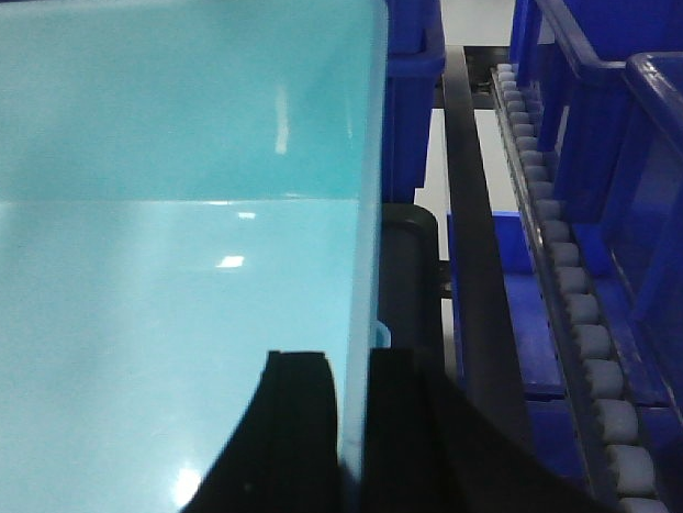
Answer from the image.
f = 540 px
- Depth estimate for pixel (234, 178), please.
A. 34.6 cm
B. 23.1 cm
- B
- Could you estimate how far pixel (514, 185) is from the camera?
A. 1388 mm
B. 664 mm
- B
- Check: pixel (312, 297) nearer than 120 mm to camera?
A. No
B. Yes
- A
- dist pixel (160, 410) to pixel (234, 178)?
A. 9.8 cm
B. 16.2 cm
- A
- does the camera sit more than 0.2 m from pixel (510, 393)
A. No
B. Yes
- B
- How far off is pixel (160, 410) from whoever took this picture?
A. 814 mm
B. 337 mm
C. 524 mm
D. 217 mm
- D
